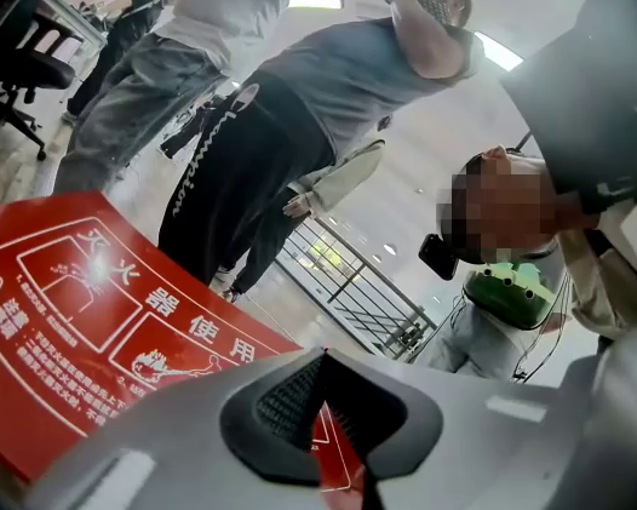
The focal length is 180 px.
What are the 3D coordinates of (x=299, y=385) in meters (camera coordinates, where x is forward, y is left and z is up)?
(0.077, 0.009, -0.064)

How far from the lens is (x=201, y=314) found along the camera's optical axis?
0.459ft

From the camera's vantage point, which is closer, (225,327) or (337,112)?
(225,327)

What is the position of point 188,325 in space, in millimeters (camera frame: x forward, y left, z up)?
(120, 102, -54)

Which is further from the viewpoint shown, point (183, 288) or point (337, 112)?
point (337, 112)

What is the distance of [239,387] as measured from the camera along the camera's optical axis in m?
0.059

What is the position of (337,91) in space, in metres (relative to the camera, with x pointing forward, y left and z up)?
(0.275, -0.033, 0.304)

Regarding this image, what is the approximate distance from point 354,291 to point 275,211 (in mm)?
2217

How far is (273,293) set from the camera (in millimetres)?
1843

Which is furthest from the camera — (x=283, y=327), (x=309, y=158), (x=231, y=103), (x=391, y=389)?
(x=283, y=327)

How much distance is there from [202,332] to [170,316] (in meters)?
0.028

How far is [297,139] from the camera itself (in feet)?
1.006

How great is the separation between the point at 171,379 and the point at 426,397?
0.133 metres

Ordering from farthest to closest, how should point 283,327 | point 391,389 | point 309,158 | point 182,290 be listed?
point 283,327, point 309,158, point 182,290, point 391,389

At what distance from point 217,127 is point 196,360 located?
35.0 cm

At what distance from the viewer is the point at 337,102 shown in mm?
289

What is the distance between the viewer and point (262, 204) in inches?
14.64

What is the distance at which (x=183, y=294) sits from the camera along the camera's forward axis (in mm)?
139

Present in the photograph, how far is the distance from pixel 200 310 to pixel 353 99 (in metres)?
0.422

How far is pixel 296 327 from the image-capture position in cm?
158.7

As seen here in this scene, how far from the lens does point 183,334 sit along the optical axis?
0.110m

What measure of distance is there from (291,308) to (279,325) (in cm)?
47.9
